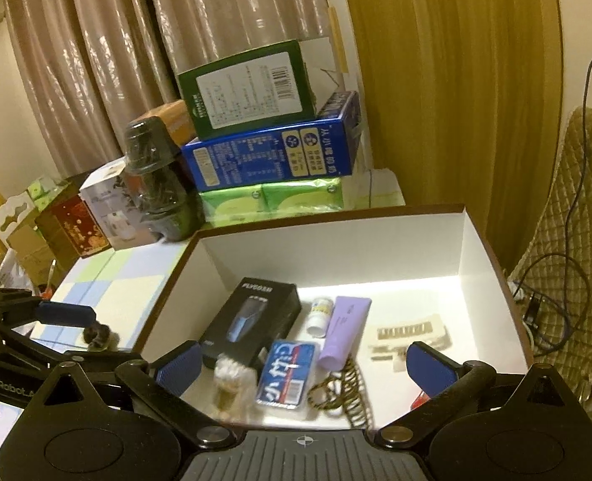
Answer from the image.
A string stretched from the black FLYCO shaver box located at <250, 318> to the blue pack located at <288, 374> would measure 8.6 centimeters.
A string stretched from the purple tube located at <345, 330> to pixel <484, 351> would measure 15.7 centimeters.
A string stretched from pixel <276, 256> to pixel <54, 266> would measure 122.1 centimeters.
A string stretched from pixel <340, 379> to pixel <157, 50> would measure 160.0 centimeters.
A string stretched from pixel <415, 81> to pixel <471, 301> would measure 46.0 centimeters.
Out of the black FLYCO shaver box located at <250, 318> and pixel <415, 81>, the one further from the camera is pixel <415, 81>.
